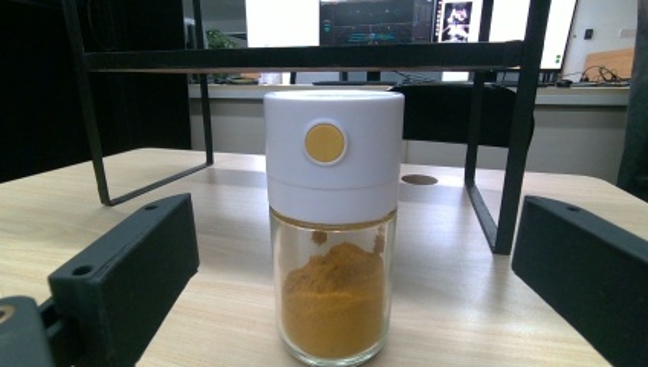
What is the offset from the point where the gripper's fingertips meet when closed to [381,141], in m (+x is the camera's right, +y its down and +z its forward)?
(0.015, -0.024, 0.028)

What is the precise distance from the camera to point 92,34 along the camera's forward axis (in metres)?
1.399

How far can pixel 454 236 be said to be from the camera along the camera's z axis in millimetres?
347

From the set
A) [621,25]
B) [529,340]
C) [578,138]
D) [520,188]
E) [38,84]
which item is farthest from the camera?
[621,25]

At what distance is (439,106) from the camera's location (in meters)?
0.981

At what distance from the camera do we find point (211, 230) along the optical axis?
0.363 meters

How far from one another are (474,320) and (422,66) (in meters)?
0.213

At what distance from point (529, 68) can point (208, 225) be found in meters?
0.334

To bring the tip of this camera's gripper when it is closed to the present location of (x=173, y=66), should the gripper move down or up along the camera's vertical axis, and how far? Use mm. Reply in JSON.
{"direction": "up", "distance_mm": 134}

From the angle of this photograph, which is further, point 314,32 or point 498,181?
point 314,32

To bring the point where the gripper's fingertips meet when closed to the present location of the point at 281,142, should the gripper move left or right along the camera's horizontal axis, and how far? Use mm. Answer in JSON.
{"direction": "left", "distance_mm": 27}

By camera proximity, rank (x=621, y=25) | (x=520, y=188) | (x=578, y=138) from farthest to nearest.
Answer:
(x=621, y=25)
(x=578, y=138)
(x=520, y=188)

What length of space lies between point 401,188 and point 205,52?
1.041 feet

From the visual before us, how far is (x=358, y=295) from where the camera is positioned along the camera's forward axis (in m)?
0.168

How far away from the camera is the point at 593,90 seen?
136.0cm

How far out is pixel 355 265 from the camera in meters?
0.161

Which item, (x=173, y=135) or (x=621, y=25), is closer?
(x=173, y=135)

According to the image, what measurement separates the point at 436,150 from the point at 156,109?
1347 mm

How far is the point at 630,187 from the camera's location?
1.163 meters

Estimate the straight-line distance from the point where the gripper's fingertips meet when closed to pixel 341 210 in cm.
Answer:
3.5

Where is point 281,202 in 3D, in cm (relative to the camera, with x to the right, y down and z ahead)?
(-1.9, 0.9, 15.6)

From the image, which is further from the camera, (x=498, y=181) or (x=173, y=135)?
(x=173, y=135)

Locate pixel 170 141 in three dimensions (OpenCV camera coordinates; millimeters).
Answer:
(-756, -206, 1638)

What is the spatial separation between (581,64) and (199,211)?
4621mm

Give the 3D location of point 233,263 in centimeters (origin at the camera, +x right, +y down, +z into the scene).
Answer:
(-8.1, 7.2, 29.7)

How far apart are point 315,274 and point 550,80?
1987 millimetres

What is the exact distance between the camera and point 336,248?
155mm
